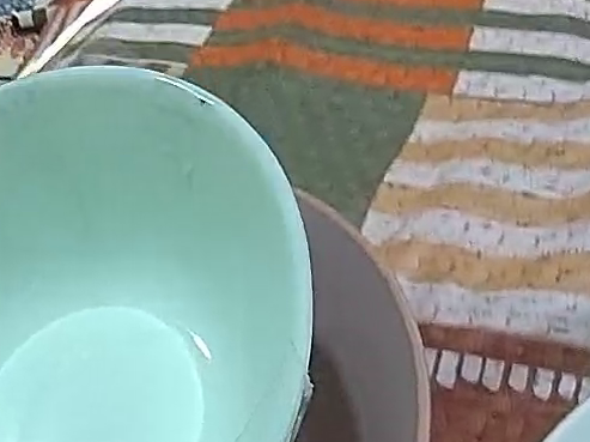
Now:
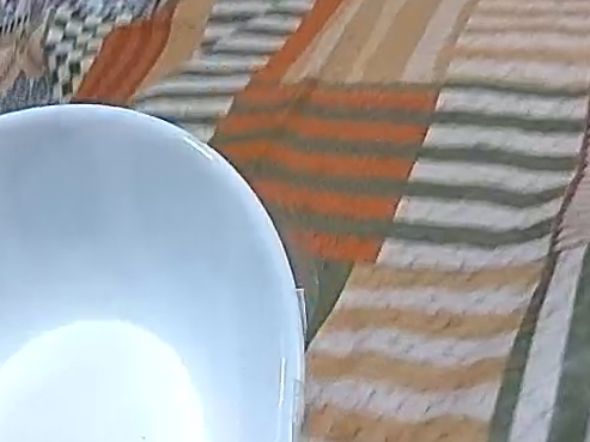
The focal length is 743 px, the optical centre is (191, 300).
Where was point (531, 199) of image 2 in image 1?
out of view
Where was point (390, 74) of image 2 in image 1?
out of view
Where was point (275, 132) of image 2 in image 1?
out of view
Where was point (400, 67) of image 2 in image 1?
out of view
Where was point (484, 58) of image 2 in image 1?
out of view
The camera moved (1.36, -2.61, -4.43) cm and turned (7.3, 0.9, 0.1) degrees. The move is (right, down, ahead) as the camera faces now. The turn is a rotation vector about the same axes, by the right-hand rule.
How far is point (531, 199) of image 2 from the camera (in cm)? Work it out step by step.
Same point in image 1: out of view, so can't triangulate
Estimated depth ~ 28.4 cm
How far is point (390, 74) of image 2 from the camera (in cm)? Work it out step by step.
Same point in image 1: out of view, so can't triangulate
Estimated depth ~ 37.1 cm
